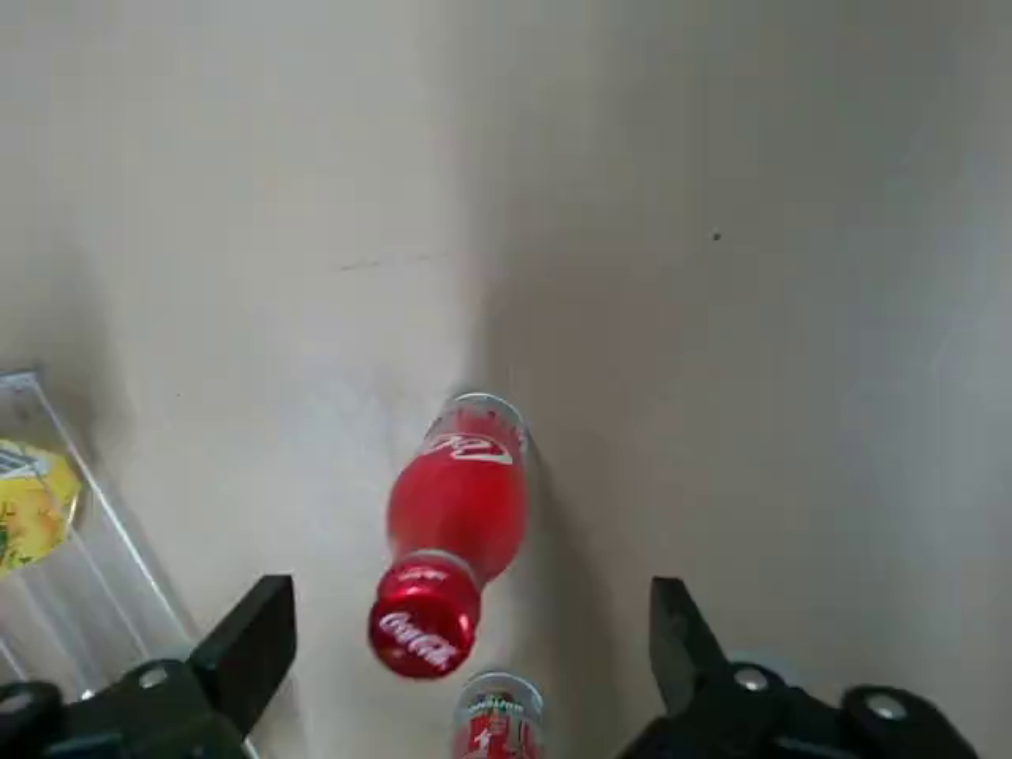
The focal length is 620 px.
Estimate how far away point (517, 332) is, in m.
0.324
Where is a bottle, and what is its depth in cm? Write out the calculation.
Location: (459, 498)
Edge pixels: (388, 525), (519, 547)
Size in the image = sqrt((519 - 388)^2 + (547 - 525)^2) = 133 px
Actual size: about 4.7 cm
Depth = focal length * actual size / size in the image = 620 * 4.7 / 133 = 21.9 cm
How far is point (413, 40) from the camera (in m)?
0.300
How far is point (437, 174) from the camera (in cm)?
31.1
